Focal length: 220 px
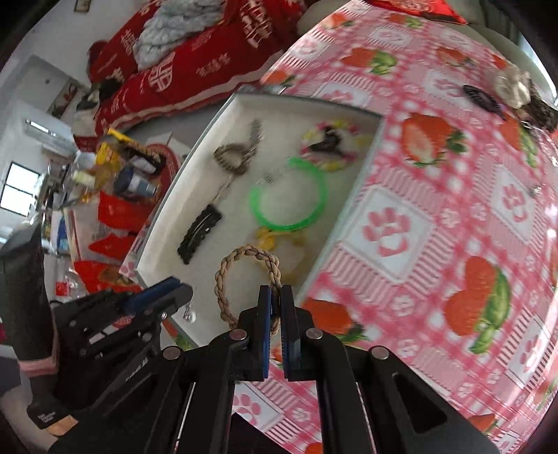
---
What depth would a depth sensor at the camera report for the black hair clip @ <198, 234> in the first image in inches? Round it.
10 in
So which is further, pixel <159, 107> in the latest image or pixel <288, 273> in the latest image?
Pixel <159, 107> in the latest image
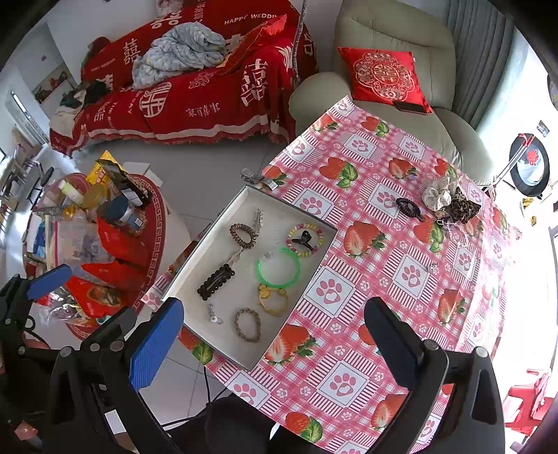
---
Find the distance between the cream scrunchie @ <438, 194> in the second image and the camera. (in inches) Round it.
16 in
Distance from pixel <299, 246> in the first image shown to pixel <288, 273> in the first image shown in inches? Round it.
1 in
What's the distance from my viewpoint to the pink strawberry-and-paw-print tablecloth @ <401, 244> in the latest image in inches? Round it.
15 in
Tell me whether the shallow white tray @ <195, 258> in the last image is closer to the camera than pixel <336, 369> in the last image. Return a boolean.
False
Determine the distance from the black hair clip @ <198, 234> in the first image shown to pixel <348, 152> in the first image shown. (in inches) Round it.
7 in
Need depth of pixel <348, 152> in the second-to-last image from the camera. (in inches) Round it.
8 in
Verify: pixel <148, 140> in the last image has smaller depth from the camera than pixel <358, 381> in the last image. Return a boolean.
False
